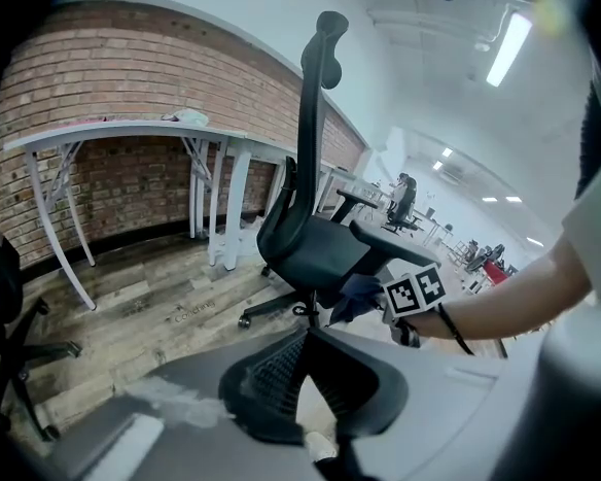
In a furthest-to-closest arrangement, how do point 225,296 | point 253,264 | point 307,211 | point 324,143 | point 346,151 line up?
point 346,151, point 324,143, point 253,264, point 225,296, point 307,211

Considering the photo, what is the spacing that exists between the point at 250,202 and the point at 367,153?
2.510 m

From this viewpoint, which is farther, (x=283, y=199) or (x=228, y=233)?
(x=228, y=233)

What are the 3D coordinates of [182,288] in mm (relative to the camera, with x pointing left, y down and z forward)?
(617, 242, 674)

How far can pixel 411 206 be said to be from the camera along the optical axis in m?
2.369

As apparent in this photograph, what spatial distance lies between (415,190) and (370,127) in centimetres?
126.8

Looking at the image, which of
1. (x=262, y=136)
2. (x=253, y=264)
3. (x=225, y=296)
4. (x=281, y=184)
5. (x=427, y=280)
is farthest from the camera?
(x=281, y=184)

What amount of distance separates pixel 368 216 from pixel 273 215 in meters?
3.546

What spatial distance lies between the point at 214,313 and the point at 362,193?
2.895 m

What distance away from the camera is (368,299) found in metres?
0.321

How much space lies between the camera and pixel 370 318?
3.141ft

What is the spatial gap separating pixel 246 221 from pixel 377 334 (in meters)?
1.295

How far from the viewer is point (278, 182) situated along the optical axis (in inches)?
58.46

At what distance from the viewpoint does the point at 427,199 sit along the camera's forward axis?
4171 mm

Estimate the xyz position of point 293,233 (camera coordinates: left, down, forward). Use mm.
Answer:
(17, -19, 403)

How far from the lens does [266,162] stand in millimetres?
1319

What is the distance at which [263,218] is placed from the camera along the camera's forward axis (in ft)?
4.064

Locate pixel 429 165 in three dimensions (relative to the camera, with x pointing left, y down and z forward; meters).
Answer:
(-4.006, -2.441, 3.807)

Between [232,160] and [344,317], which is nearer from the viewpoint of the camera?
[344,317]

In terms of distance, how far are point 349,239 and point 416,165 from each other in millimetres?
5390

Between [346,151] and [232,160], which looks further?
[346,151]

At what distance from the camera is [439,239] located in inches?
166.61

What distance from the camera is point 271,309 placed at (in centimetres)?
68.0
